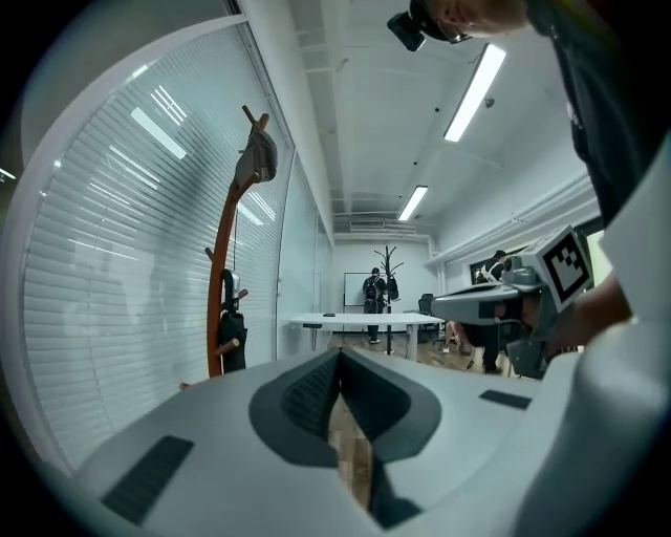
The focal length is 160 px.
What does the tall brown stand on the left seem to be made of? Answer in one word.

Wood

Distance of the surface at 328,224 from the lens? Roughly is fine.

Measured from the camera, the surface at 328,224 is 3.3 m away.

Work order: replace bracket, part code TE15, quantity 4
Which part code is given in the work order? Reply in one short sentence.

The part code is TE15.

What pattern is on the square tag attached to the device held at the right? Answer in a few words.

Blocky black and white squares

camera-to-surface at 401,348 minus camera-to-spot located at 230,337? Roughly is fine.

Along the optical axis, the surface at 401,348 is offset behind the spot located at 230,337 by 2.5 m.

What is the true 3D distance from the surface at 401,348 to the spot located at 230,337? Roughly is fine.

From the surface at 401,348 to the spot located at 230,337 it is 3.2 m.

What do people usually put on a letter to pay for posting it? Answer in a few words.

A postage stamp

Where along the depth axis is the surface at 333,357, counting from the camera? Roughly is fine.

The estimated depth of the surface at 333,357 from the camera is 0.1 m.

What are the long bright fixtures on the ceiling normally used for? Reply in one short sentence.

They are used to light up the room.

